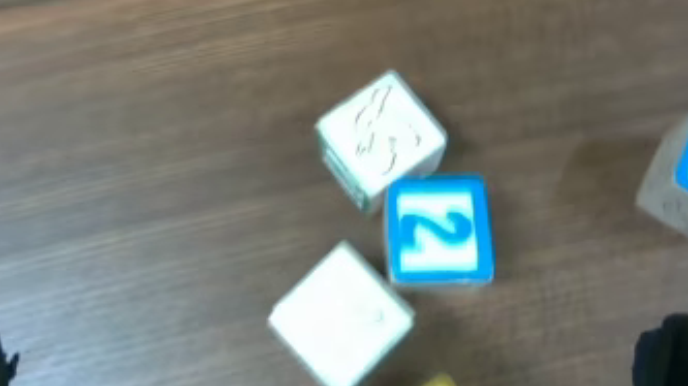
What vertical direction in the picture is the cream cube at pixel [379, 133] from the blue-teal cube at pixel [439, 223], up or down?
up
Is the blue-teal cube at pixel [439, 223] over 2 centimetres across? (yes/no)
yes
